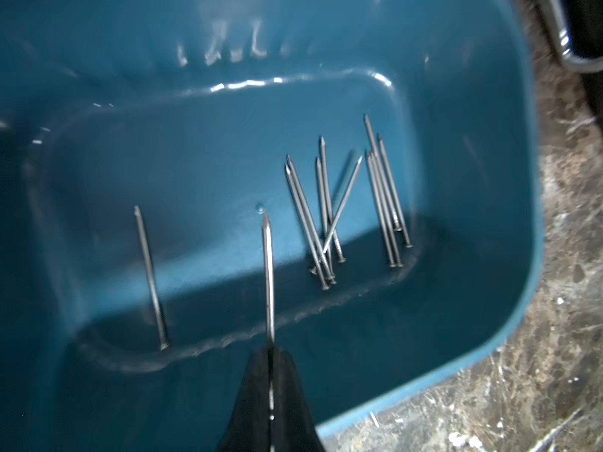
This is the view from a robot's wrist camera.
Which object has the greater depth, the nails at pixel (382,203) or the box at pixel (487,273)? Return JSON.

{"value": "nails"}

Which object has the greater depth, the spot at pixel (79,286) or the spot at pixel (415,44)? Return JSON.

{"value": "spot at pixel (415,44)"}

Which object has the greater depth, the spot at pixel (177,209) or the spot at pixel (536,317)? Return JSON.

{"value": "spot at pixel (536,317)"}

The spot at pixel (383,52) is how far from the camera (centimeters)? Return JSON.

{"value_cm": 16.0}

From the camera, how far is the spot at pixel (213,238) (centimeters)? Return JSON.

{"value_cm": 14.3}

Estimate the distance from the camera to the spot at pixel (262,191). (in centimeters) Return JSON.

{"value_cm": 15.0}

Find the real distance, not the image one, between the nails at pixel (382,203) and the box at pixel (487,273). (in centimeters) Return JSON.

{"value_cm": 6.5}

